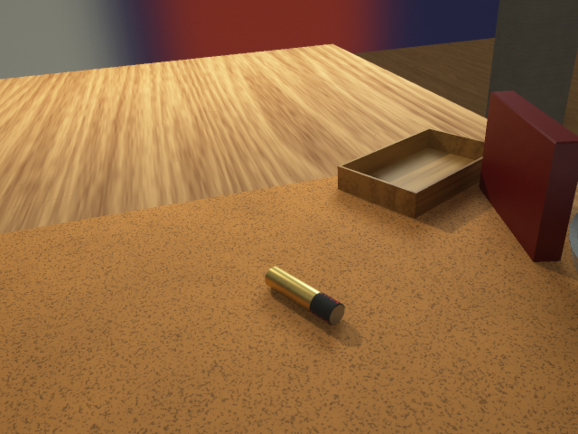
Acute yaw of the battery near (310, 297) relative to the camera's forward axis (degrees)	40 deg
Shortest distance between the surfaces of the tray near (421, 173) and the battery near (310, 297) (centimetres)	9.8 cm
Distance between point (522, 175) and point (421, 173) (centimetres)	9.9 cm
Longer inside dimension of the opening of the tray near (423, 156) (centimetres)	9.8 cm
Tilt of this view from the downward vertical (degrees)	62 deg
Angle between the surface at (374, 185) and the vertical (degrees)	0 deg
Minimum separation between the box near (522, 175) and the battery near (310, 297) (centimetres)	10.6 cm
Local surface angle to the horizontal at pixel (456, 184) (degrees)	90 deg
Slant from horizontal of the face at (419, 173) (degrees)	0 deg
